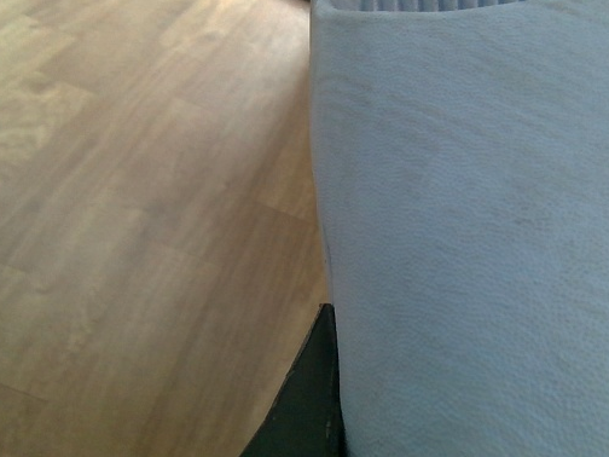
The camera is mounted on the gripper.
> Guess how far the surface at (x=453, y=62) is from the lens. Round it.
I'd say 9 centimetres.
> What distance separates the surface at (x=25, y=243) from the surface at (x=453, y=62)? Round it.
About 65 centimetres apart.
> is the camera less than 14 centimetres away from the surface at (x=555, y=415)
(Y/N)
Y
